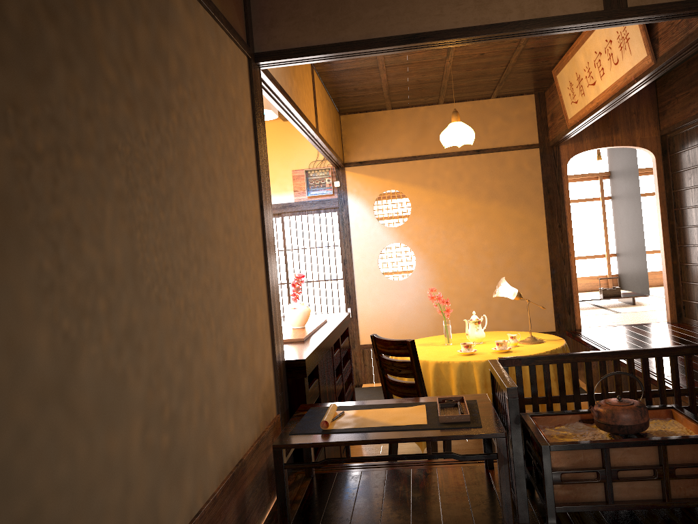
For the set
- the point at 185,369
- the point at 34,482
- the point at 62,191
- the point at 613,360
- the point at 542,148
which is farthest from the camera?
the point at 542,148

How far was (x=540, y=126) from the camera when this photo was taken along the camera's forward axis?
6.58 m

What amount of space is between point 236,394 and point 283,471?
1.15 ft

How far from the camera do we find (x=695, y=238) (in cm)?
601

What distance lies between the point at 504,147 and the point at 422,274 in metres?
1.66

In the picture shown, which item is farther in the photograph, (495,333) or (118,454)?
(495,333)

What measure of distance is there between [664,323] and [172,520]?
6174mm

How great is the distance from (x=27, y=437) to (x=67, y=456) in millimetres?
133

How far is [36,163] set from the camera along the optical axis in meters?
1.15

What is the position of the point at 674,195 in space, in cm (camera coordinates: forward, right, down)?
(639, 344, -52)

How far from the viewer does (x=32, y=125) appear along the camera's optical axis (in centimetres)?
115

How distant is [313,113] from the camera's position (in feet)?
15.7

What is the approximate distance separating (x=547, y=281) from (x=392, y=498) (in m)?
4.55

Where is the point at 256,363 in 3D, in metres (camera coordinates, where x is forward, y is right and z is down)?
(2.56, -0.39, 0.50)

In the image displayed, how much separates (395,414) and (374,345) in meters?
1.22

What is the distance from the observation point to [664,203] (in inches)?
254

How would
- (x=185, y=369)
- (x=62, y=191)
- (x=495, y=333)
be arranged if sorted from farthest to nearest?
(x=495, y=333) → (x=185, y=369) → (x=62, y=191)

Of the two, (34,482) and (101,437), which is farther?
(101,437)

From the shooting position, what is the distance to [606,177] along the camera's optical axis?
417 inches

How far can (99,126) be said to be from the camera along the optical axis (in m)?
1.41

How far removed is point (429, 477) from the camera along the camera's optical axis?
2731 millimetres

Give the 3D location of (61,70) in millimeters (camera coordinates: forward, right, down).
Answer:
(1268, -603, -365)

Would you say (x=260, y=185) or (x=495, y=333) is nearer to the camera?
(x=260, y=185)
